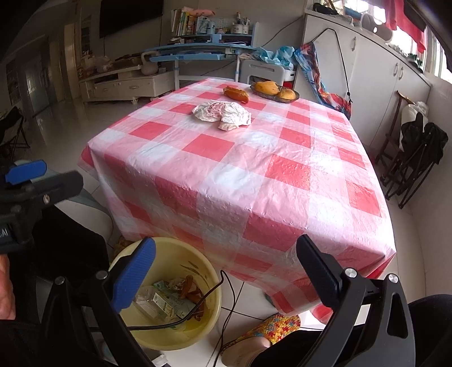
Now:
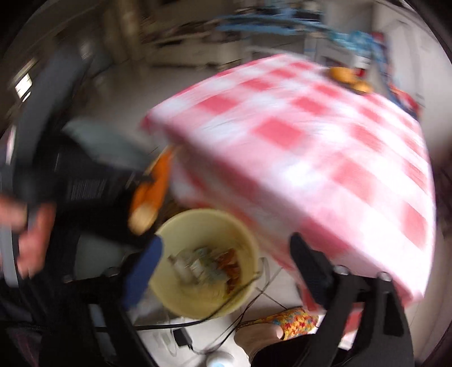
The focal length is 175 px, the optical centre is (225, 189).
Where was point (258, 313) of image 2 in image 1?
[237, 332]
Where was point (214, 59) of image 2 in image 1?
[149, 92]
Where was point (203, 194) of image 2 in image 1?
[147, 224]
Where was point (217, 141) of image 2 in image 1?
[152, 162]
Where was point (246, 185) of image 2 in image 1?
[185, 199]
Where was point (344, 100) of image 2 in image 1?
[270, 110]
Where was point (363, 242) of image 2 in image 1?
[314, 223]
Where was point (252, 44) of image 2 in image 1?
[183, 73]
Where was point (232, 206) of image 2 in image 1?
[177, 228]
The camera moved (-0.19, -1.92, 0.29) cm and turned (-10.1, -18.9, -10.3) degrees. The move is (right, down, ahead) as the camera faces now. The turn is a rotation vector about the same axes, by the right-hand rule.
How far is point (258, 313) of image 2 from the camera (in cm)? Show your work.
In image 1: (237, 332)
Lens distortion: too large to triangulate
Depth by eye: about 41.0 cm
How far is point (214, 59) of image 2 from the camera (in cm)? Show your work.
In image 1: (149, 92)
Lens distortion: too large to triangulate
Depth by eye: about 126.5 cm
